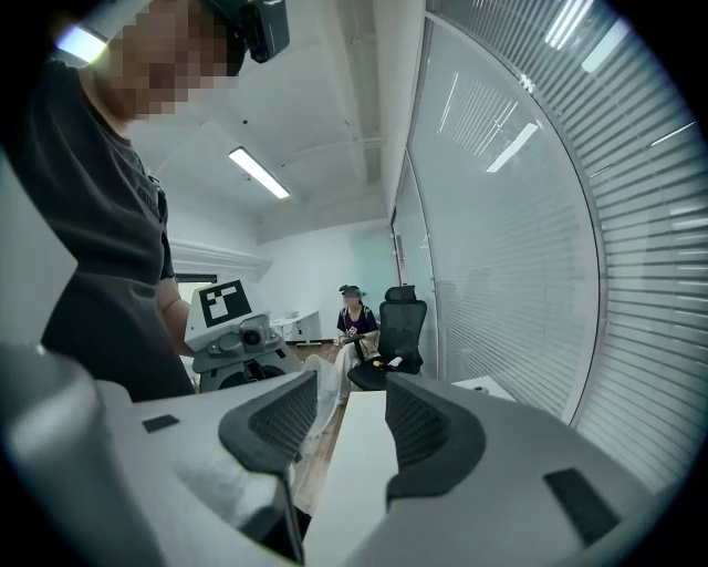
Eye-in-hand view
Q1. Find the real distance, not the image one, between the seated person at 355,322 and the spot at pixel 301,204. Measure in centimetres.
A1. roughly 306.6 cm

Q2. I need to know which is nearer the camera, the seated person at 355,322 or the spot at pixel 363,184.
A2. The seated person at 355,322 is nearer.

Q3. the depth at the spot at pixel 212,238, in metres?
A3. About 2.421 m.

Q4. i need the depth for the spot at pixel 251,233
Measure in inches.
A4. 135.5 in, roughly.

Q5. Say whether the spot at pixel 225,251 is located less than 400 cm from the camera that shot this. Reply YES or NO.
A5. YES

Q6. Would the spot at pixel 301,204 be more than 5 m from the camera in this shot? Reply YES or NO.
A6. NO

